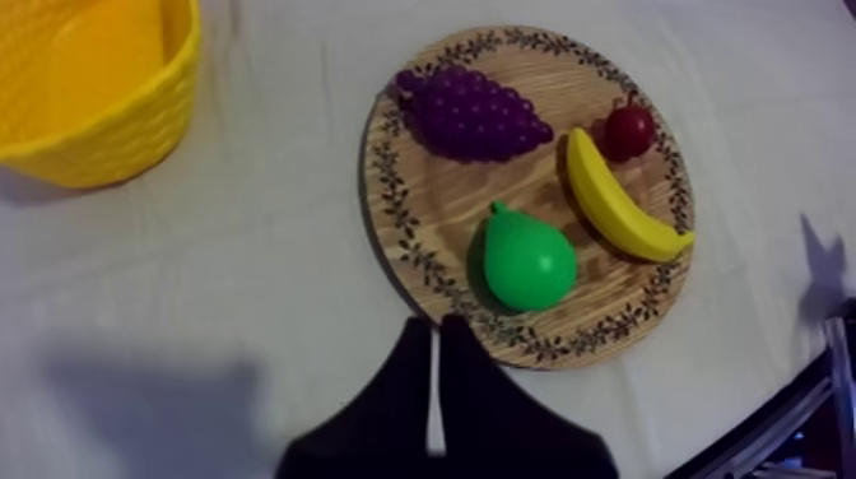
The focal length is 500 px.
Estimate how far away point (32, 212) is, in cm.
33.5
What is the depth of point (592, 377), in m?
0.406
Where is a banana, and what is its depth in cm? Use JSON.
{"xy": [646, 238], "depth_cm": 41.8}
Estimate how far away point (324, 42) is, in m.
0.440
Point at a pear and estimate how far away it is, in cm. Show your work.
Position in the image: (530, 259)
Edges: (485, 246), (573, 284)
Span in the image = √((573 − 485)² + (284 − 246)²) = 96 px
Actual span ≈ 7.6 cm
Depth = focal length × actual span ÷ span in the image = 500 × 7.6 ÷ 96 = 39.6 cm
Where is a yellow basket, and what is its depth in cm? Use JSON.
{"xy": [93, 156], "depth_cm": 28.8}
